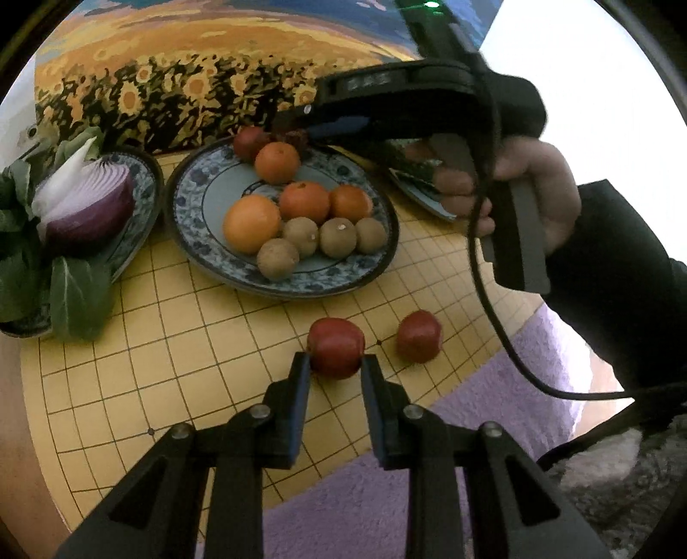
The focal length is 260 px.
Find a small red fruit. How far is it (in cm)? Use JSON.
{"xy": [336, 348], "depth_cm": 12.4}
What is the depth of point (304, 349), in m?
0.145
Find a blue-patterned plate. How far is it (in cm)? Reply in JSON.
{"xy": [206, 189], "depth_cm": 16.9}
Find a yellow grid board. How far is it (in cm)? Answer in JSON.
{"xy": [172, 366], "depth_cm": 11.4}
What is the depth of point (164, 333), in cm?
12.0
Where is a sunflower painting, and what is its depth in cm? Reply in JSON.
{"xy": [193, 86], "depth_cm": 15.1}
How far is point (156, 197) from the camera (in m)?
0.139
